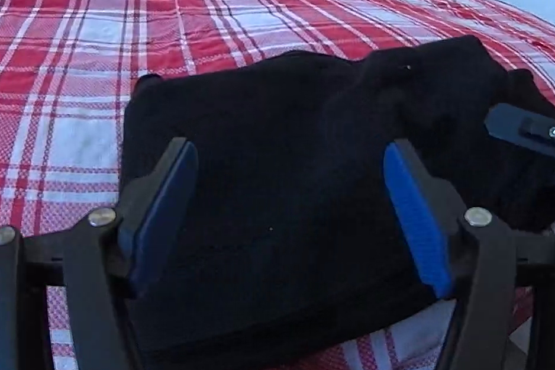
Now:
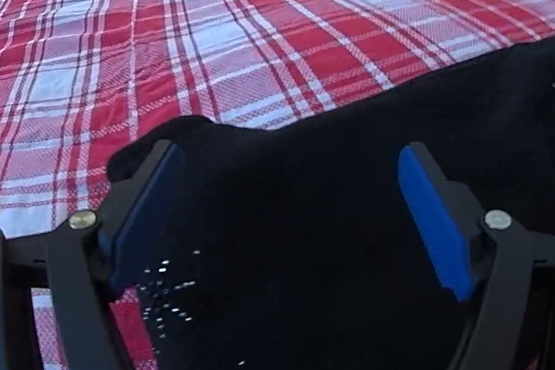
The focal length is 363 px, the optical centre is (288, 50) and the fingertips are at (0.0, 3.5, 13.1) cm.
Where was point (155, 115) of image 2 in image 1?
[212, 66]
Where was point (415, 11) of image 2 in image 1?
[418, 31]
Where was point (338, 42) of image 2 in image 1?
[360, 39]
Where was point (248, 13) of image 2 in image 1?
[280, 9]
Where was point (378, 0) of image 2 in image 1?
[387, 19]
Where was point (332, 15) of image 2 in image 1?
[353, 21]
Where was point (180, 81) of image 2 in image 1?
[232, 45]
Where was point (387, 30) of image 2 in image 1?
[397, 38]
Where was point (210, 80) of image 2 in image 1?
[260, 47]
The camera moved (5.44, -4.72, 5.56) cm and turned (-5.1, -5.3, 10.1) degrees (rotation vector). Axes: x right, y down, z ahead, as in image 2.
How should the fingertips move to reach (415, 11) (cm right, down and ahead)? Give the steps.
Same point in image 1: (418, 31)
Lens distortion: small
With the camera's turn undone = (418, 31) rotated by (5.1, 5.3, -10.1) degrees = (450, -30)
Disparity in y = -30 − 11 = -41 px
Pixels from centre = -30 − 50 = -80 px
Depth = (focal length × move down − pixels from centre × move ahead) ÷ disparity = (363 × (-4.72) − (-80) × 5.56) ÷ (-41) = (-1713.36 − (-444.8)) ÷ (-41) = -1268.56 ÷ (-41) = 30.9 cm
Right of the camera ≈ 11.4 cm
Down from the camera ≈ -3.4 cm
From the fingertips = (right, down, depth) − fingertips = (11.4, -3.4, 30.9) − (0.0, 3.5, 13.1) = (11.4, -6.9, 17.8) cm
Between the fingers? no
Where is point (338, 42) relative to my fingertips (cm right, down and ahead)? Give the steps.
Same point in image 1: (360, 39)
Lens distortion: small
With the camera's turn undone = (360, 39) rotated by (5.1, 5.3, -10.1) degrees = (390, -10)
Disparity in x = 390 − 338 = 52 px
Pixels from centre = 390 − 288 = 102 px
Depth = (focal length × move right − pixels from centre × move ahead) ÷ disparity = (363 × 5.44 − 102 × 5.56) ÷ 52 = (1974.72 − 567.12) ÷ 52 = 1407.6 ÷ 52 = 27.1 cm
Right of the camera = (x − centre x) × depth ÷ focal length = (338 − 288) × 27.1 ÷ 363 = 3.7 cm
Down from the camera = (y − centre y) × depth ÷ focal length = (42 − 50) × 27.1 ÷ 363 = -0.6 cm
From the fingertips = (right, down, depth) − fingertips = (3.7, -0.6, 27.1) − (0.0, 3.5, 13.1) = (3.7, -4.1, 14.0) cm
Between the fingers? no
